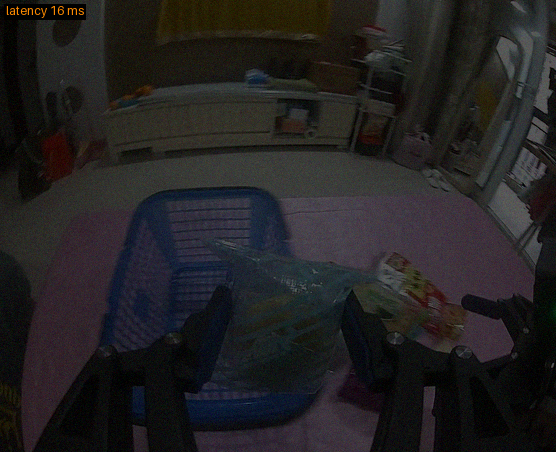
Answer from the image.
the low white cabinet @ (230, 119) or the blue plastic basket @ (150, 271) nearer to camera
the blue plastic basket

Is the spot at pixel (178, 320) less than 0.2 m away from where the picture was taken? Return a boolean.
False

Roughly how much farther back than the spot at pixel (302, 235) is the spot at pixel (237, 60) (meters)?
Roughly 1.00 m farther from the camera.

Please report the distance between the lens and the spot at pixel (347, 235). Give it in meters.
Somewhere near 0.46 m.

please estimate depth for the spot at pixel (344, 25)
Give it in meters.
The depth is 1.34 m.

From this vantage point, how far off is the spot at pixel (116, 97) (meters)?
It's 1.39 m away.

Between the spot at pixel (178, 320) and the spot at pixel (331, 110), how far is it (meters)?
roughly 1.62 m

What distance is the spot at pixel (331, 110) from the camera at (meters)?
The depth is 1.53 m.

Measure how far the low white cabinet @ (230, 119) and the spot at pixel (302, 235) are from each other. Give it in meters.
About 1.26 m apart.

